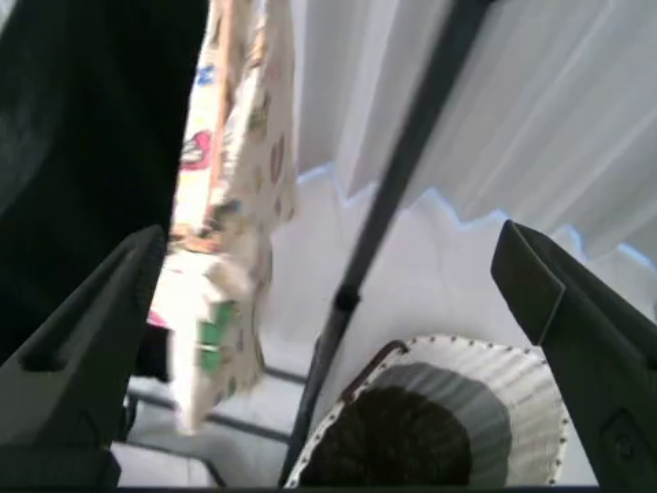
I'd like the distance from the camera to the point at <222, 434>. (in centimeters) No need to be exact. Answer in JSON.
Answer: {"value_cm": 103}
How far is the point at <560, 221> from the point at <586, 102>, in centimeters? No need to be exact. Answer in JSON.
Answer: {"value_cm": 43}
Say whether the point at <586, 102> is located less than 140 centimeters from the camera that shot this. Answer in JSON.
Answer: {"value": true}
